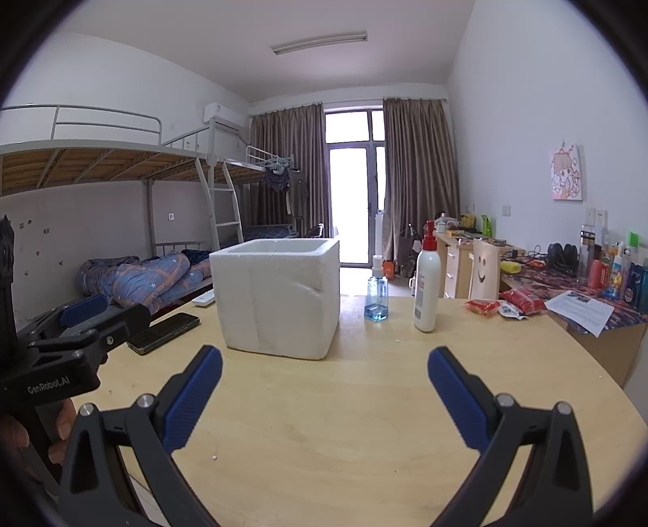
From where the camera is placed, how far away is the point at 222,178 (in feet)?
8.906

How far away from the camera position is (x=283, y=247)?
0.482 metres

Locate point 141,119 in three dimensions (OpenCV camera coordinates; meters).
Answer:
(-1.993, -1.712, 1.740)

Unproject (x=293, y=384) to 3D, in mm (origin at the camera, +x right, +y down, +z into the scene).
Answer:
(-40, 143, 305)

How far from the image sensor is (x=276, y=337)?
36.0 centimetres

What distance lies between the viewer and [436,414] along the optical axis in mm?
231

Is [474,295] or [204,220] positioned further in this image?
[204,220]

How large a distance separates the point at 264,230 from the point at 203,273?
1.917 m

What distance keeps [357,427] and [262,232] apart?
357.4cm

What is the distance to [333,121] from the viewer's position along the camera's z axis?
350.7 centimetres

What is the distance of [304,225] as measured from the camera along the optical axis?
3862 mm

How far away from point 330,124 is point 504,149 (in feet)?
9.394

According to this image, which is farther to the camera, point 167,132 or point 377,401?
point 167,132

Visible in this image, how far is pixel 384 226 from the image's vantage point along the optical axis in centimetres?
358.8

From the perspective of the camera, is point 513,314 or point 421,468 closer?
point 421,468

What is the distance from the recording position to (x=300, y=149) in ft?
11.723

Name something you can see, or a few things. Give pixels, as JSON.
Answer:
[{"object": "printed paper sheet", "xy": [579, 310]}]

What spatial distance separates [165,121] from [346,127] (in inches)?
107.07
